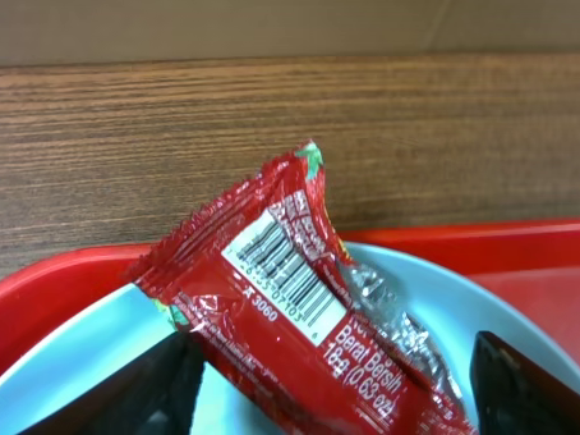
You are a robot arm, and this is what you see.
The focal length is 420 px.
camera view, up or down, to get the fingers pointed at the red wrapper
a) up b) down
a) up
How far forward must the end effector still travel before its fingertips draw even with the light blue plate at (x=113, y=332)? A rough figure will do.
12 millimetres
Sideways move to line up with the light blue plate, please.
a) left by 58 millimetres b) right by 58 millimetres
a) left by 58 millimetres
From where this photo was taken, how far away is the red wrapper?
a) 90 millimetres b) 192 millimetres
a) 90 millimetres
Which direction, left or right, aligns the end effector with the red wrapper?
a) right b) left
b) left
